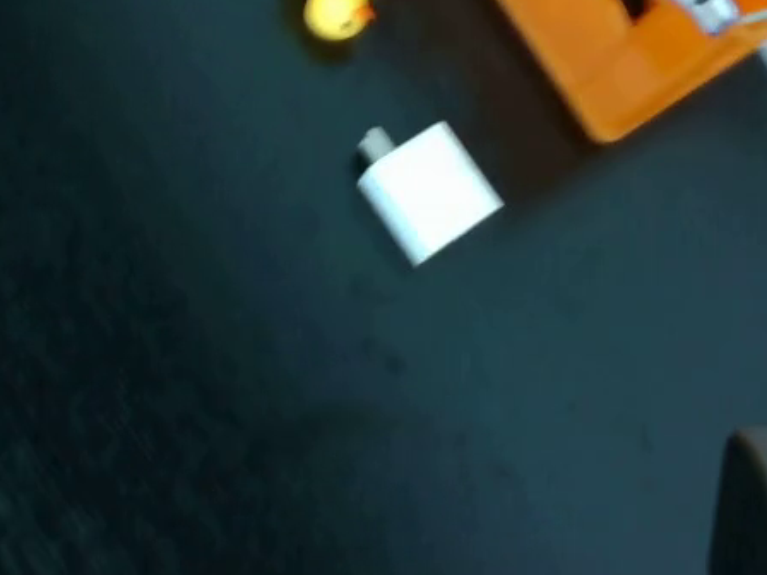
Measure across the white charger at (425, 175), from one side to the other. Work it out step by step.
True size ≈ 5.3 cm
Opposite edges: (376, 211), (464, 149)
Apparent size = √((464 − 376)² + (211 − 149)²) = 108 px
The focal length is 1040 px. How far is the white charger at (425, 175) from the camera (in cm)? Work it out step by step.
Depth = focal length × true size / apparent size = 1040 × 5.3 / 108 = 51.0 cm
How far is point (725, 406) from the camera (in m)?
0.546
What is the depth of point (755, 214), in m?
0.583
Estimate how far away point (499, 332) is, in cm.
51.9
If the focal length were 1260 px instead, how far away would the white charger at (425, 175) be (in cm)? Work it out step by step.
Depth = focal length × true size / apparent size = 1260 × 5.3 / 108 = 61.8 cm
